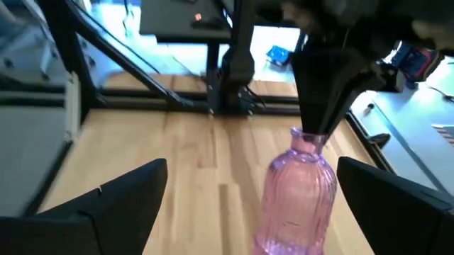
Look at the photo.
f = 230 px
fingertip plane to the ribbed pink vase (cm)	5.6
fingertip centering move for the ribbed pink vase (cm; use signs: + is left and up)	[-4.3, -4.8]
